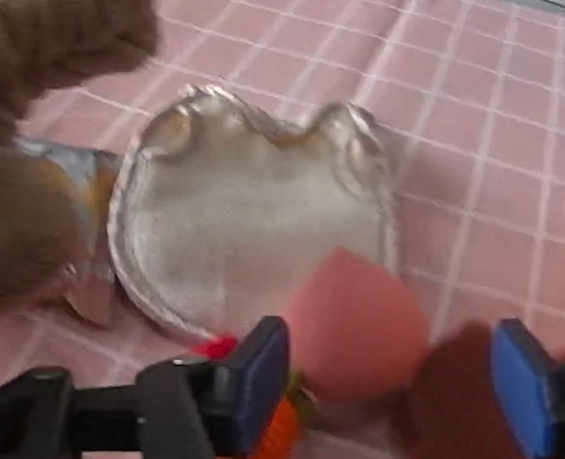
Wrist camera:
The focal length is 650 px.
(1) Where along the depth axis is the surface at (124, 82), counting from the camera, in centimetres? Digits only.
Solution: 38.0
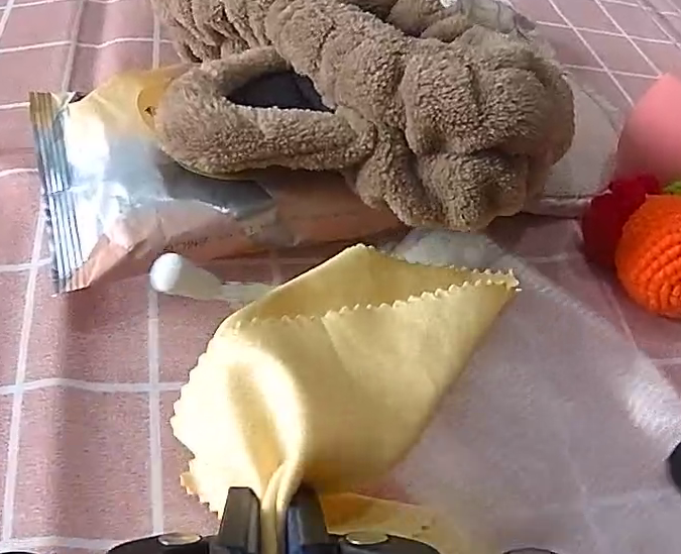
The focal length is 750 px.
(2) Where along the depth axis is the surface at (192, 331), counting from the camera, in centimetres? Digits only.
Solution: 21.7
